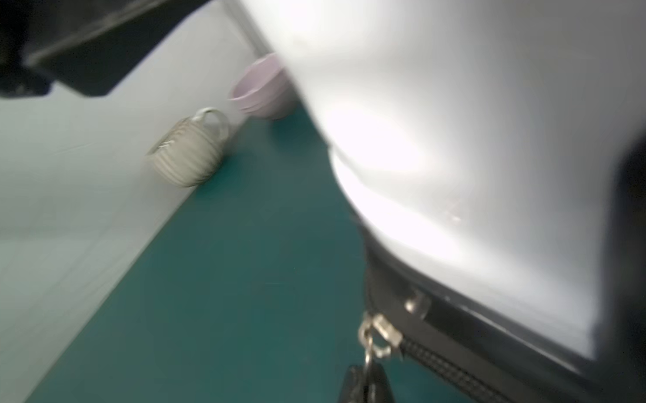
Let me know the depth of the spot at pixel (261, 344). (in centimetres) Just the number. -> 25.1
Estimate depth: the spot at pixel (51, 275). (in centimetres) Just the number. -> 43.7
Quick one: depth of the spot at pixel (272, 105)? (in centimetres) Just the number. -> 50.4
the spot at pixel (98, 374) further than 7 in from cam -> yes
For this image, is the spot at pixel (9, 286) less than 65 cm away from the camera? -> yes
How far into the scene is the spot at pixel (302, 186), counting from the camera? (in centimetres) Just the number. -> 36.4
